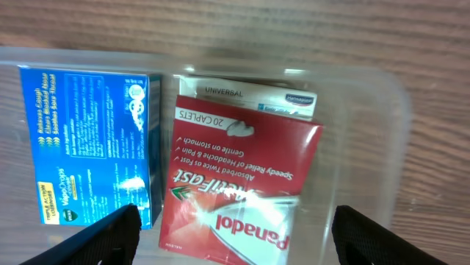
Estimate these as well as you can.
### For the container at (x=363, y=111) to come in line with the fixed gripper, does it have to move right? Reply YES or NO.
NO

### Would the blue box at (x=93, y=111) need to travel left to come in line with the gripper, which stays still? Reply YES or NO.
NO

